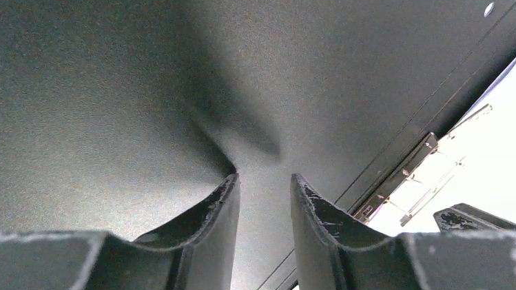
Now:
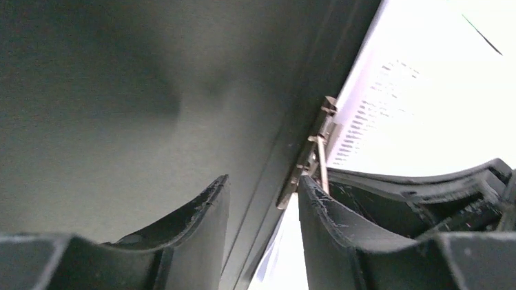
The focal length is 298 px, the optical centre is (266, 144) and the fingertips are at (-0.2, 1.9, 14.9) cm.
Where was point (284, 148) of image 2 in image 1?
[372, 173]
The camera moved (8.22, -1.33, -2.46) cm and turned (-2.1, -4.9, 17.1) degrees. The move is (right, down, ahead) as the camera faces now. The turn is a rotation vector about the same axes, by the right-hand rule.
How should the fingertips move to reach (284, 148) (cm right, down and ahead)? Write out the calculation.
Match in image 1: (372, 173)
Lens distortion: small
Corrected for the turn = (372, 173) rotated by (2.1, 4.9, -17.1) degrees = (404, 126)
Parallax in x = 404 - 284 = 120 px
Pixels from centre = 404 - 266 = 138 px
Depth = (focal length · move right - pixels from centre · move ahead) / parallax = (298 · 8.22 - 138 · (-2.46)) / 120 = (2449.56 - (-339.48)) / 120 = 2789.04 / 120 = 23.2 cm
Right of the camera = (x - centre x) · depth / focal length = (284 - 266) · 23.2 / 298 = 1.4 cm
Down from the camera = (y - centre y) · depth / focal length = (148 - 144) · 23.2 / 298 = 0.3 cm
Offset = (right, down, depth) - fingertips = (1.4, 0.3, 23.2) - (-0.2, 1.9, 14.9) = (1.6, -1.6, 8.3) cm
Between the fingers? no
